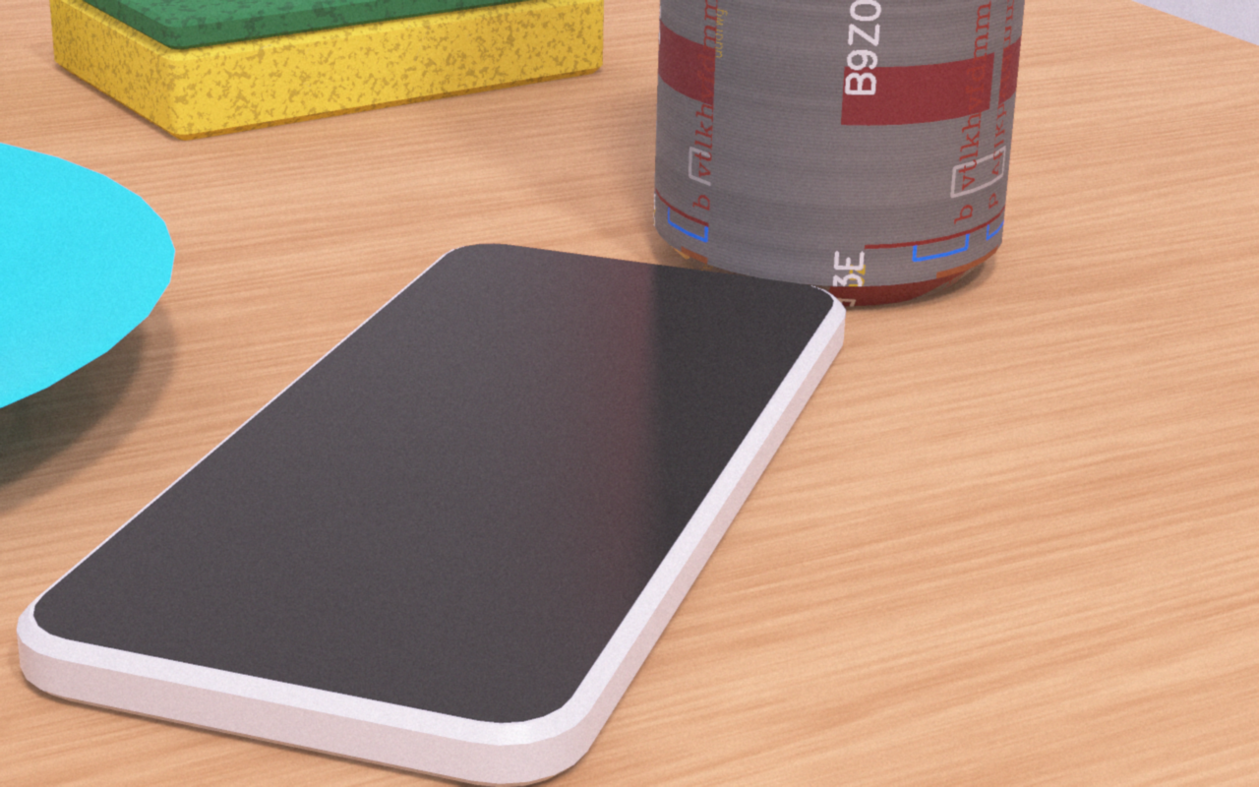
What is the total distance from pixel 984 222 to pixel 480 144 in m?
0.12

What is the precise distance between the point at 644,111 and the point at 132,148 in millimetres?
111

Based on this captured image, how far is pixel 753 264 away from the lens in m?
0.38

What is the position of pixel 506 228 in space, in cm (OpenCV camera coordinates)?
(-2.3, -3.1, 41.7)

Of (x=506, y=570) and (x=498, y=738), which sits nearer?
(x=498, y=738)

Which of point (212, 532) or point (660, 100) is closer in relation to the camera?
point (212, 532)

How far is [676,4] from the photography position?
37.6 centimetres

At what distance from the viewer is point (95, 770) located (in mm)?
249

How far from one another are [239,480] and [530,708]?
70 millimetres

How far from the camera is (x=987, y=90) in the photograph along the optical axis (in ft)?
1.22

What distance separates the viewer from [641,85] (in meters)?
0.51

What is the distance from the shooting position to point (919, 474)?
323 mm

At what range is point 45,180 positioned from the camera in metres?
0.38

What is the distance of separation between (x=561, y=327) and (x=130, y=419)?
0.07 meters

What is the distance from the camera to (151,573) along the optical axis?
27.4 cm

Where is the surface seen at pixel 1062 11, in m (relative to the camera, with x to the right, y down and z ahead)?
(0.113, -0.100, 0.582)

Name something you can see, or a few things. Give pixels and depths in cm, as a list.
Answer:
- phone (450,517): 28.9 cm

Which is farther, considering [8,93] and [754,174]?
[8,93]
